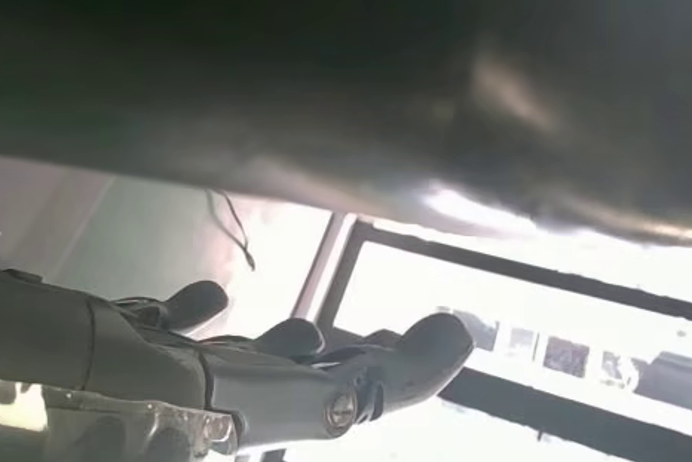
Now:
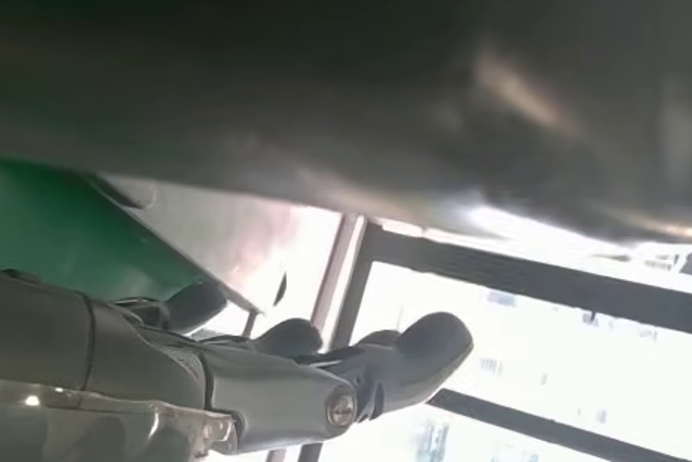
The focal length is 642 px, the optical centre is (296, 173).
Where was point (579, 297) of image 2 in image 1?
[527, 415]
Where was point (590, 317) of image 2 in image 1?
[537, 436]
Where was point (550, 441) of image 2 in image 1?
out of view
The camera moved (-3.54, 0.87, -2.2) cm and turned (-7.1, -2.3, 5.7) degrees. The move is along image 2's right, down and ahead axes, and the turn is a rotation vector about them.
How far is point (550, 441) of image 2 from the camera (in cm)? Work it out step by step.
Same point in image 1: out of view, so can't triangulate
Estimated depth ≈ 116.4 cm
